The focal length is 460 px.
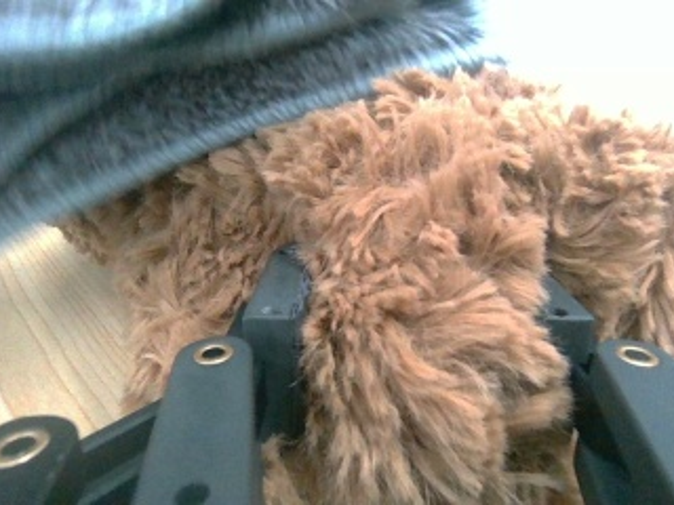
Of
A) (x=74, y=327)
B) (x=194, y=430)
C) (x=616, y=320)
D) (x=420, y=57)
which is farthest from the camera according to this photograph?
(x=74, y=327)

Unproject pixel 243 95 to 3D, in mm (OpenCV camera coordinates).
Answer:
(-23, -38, 113)

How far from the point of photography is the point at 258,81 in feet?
0.374

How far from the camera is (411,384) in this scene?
6.9 centimetres

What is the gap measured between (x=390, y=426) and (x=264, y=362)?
0.075 ft

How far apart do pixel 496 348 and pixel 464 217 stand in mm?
24

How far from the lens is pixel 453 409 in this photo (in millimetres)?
67

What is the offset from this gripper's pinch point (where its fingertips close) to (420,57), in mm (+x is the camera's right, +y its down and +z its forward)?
(8, -58, 9)

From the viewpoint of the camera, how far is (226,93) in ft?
0.368

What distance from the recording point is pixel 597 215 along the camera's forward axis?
8.6cm

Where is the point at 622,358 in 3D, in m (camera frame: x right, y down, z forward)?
(0.043, 0.016, 0.067)

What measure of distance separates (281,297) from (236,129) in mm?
51

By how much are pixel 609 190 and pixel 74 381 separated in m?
0.186

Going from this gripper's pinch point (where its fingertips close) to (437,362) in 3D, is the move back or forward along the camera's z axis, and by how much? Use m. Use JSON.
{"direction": "back", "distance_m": 0.040}

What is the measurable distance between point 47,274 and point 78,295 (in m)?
0.026

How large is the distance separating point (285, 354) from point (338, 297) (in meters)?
0.013

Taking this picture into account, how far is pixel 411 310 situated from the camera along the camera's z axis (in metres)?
0.076

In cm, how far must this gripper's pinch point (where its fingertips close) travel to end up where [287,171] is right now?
3.7

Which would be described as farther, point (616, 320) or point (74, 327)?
point (74, 327)

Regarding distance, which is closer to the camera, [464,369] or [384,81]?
[464,369]

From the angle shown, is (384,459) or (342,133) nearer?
(384,459)

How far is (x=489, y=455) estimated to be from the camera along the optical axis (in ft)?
0.223

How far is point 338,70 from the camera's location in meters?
0.117

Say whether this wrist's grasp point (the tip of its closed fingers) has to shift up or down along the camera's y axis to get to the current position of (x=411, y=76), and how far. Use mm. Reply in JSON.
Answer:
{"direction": "up", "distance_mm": 47}

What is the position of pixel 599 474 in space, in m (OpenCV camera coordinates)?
(0.038, 0.032, 0.064)

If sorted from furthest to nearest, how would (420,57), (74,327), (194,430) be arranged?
(74,327) → (420,57) → (194,430)

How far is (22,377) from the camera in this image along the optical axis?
178 mm
